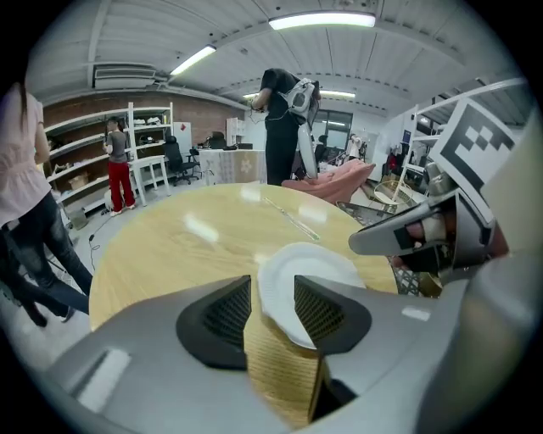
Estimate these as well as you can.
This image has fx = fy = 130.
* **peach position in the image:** can't see any peach
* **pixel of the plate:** 316,267
